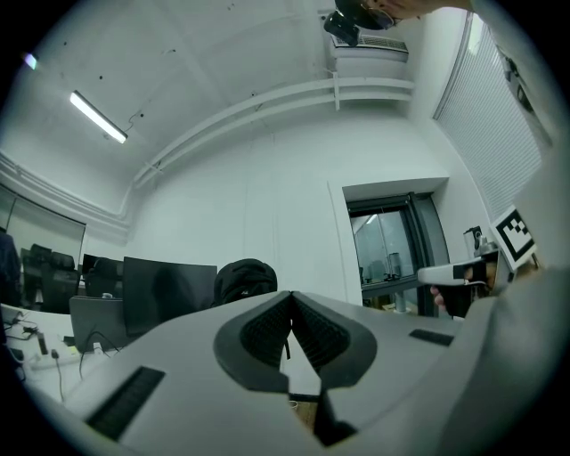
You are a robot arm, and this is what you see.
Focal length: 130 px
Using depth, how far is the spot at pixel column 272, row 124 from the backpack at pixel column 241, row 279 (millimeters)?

1884 millimeters

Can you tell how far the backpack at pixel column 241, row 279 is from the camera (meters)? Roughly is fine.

0.54 meters

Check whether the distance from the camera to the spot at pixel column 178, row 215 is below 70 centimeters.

no

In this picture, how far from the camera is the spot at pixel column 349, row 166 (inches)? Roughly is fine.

42 inches

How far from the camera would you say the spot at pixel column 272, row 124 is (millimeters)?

1542 millimeters

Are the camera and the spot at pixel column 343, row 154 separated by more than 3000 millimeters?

no

